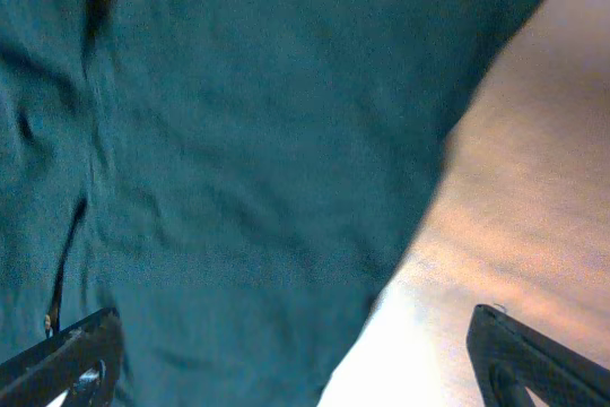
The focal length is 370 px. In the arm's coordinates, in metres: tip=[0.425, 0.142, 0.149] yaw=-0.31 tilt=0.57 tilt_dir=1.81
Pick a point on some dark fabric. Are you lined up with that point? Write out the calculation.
Dark fabric: pixel (236, 123)
Going straight down, the gripper lands at: (366, 266)
Error right in the picture ≈ -0.096 m
Error up in the picture ≈ 0.102 m
Picture right, in the arm's axes = (cos(yaw), sin(yaw)) = (cos(-0.31), sin(-0.31)) = (0.952, -0.305)
Picture up, in the arm's axes = (-sin(yaw), cos(yaw)) = (0.305, 0.952)
Move = error right × picture right + error up × picture up = -0.096 × (0.952, -0.305) + 0.102 × (0.305, 0.952) = (-0.060, 0.126) m
Target = tip + move = (0.425, 0.142) + (-0.060, 0.126) = (0.365, 0.268) m
Distance to move = √((-0.060)² + 0.126²) = 0.140 m
Lined up (within 0.02 m)? 0.140 ≥ 0.02, so no
